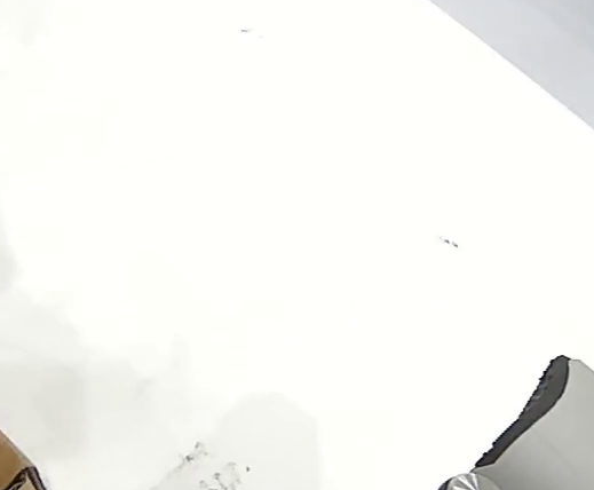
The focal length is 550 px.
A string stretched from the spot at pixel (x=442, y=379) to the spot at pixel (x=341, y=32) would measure 23.4 cm.
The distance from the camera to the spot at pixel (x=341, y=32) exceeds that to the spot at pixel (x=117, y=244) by 12.9 cm.
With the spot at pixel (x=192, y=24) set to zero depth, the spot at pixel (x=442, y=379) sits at -10.9 cm.
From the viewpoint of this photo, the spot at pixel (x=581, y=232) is 31.4 cm away.
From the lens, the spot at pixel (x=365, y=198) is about 29.5 cm away.
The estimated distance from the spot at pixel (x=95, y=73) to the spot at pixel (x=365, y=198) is 16.2 cm.
